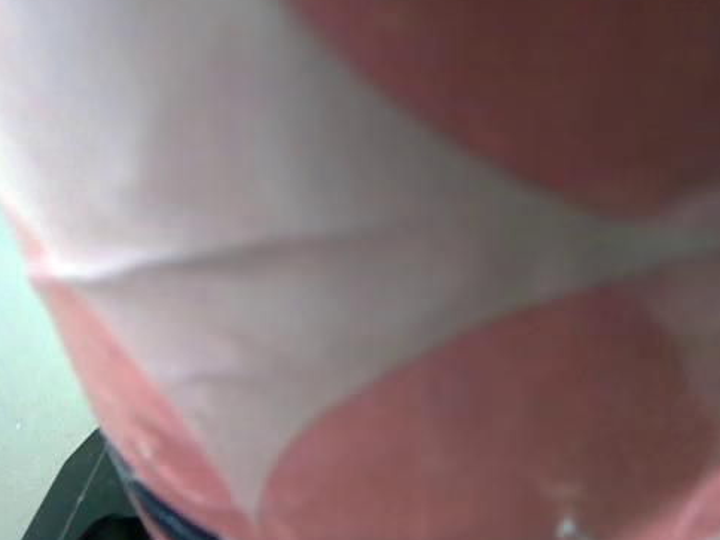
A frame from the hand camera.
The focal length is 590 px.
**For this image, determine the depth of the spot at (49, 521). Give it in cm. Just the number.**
6.6

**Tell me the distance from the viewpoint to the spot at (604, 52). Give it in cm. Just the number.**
10.2

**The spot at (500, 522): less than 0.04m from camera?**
no

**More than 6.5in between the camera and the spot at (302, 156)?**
no

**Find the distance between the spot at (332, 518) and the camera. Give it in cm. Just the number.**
6.9

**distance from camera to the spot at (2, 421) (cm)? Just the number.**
11.0

